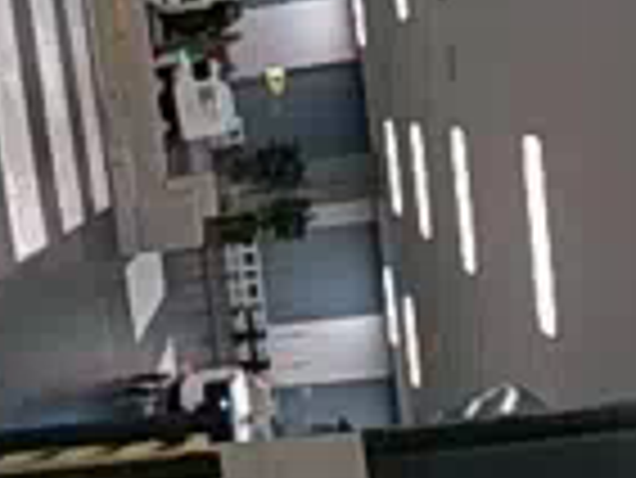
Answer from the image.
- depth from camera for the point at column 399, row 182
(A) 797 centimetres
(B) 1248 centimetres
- B
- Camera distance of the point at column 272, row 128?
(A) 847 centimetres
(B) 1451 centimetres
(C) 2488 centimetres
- B
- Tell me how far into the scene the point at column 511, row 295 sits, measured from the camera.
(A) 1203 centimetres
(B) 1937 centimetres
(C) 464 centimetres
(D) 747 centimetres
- D
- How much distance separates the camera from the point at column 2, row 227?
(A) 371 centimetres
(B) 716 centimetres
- A
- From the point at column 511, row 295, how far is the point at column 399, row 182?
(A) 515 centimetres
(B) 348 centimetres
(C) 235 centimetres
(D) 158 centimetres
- A
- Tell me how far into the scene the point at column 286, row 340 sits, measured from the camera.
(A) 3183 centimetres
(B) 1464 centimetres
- B
